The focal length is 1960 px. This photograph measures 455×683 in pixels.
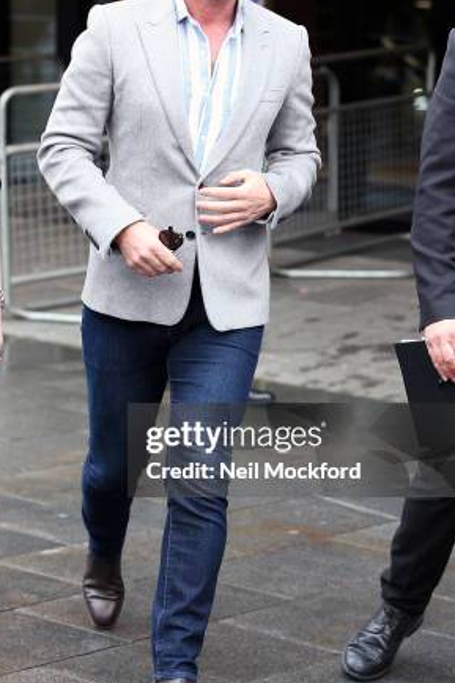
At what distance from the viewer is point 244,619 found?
5492 millimetres

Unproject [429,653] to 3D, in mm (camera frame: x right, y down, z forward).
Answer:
(537, 833, 5250)

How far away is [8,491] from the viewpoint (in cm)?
683

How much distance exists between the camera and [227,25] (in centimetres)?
493

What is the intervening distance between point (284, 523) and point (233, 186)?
6.74 ft

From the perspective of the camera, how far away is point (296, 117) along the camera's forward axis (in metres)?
4.99

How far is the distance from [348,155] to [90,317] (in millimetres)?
7133

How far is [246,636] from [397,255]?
6976 mm

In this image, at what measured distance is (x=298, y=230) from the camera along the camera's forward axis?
11.8 m

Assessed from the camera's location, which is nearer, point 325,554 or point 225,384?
point 225,384

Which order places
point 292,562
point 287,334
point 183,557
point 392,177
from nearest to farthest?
point 183,557
point 292,562
point 287,334
point 392,177

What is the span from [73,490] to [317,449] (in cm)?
87

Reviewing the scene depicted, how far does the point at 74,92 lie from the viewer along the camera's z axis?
4856 millimetres

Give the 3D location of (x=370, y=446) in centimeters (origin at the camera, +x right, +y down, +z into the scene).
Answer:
(54, 39, 738)

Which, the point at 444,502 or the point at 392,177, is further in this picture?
the point at 392,177

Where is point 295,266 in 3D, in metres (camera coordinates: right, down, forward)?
(0.40, -0.45, 11.65)

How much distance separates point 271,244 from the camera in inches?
468

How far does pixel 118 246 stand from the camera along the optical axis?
4719 millimetres

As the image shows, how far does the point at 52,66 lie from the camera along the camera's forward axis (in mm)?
14264

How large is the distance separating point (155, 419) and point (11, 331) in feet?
16.3

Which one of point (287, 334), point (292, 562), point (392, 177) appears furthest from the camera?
point (392, 177)

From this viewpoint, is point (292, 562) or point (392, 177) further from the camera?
point (392, 177)

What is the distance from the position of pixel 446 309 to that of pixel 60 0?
32.1 ft
